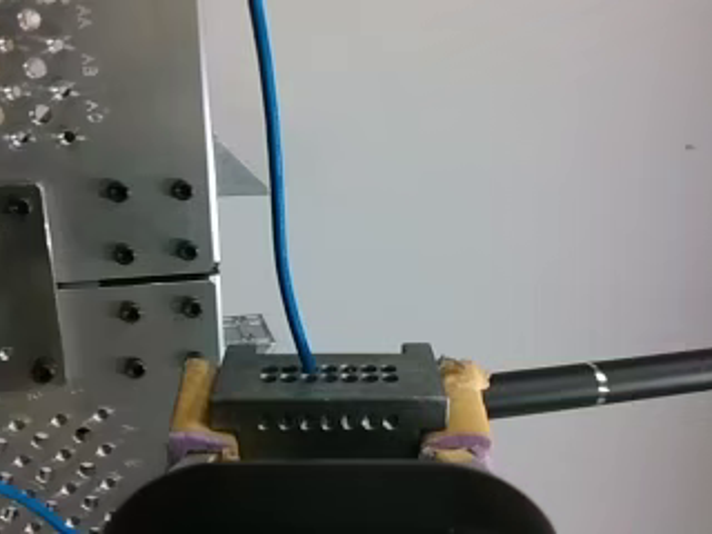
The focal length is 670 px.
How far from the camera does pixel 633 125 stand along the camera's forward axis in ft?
1.649

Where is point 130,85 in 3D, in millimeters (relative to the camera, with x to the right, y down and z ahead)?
(-104, -83, 306)

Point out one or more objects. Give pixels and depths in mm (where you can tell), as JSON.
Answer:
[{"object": "black connector", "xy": [321, 399]}, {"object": "black rod", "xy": [650, 372], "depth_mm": 482}]

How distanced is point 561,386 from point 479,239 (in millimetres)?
117

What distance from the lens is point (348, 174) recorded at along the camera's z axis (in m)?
0.450

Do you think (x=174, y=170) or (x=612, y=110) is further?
(x=612, y=110)

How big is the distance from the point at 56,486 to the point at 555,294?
367 millimetres

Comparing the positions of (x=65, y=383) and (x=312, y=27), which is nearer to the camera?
(x=65, y=383)

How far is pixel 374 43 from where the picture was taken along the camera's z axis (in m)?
0.435

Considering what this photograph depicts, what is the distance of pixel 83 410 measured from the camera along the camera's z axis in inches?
13.24

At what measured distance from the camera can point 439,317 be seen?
1.615 feet

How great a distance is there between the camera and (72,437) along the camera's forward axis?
338mm

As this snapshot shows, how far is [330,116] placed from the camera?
1.436ft

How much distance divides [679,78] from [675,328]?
0.194 meters

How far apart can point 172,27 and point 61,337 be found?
15.6 cm

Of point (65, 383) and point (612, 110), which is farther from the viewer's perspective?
point (612, 110)

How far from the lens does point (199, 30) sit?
0.310 meters

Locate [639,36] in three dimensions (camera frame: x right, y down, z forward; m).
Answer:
(0.198, -0.160, 0.485)
